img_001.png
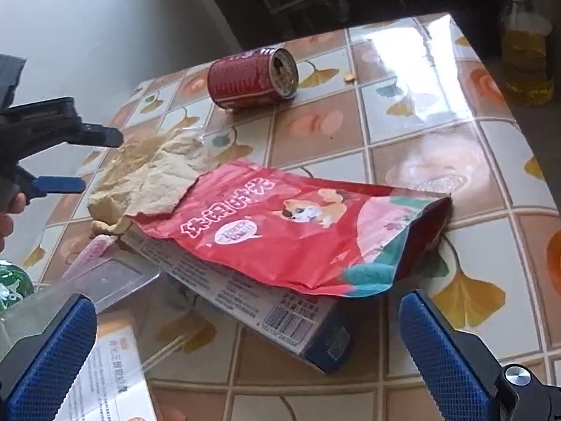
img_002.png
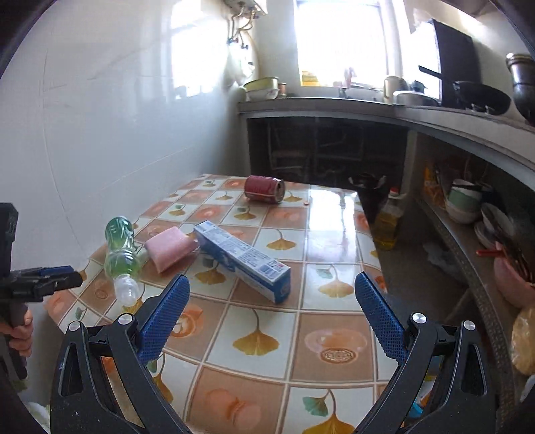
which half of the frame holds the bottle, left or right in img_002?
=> Left
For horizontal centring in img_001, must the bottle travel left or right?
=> Left
